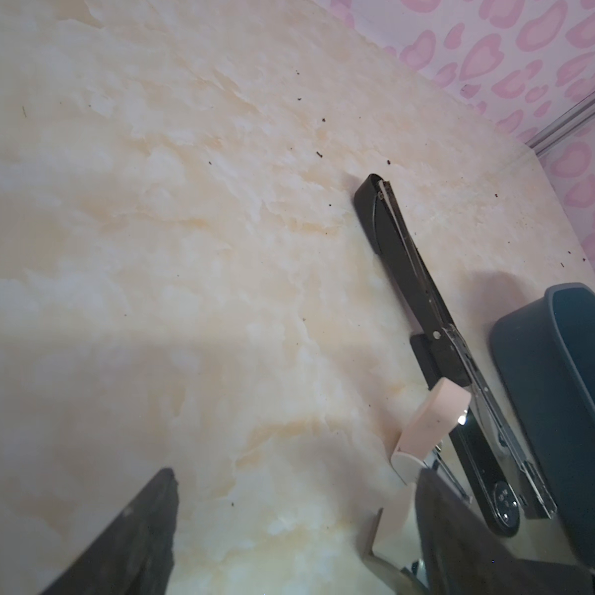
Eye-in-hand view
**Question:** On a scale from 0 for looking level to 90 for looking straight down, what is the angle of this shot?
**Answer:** approx. 50°

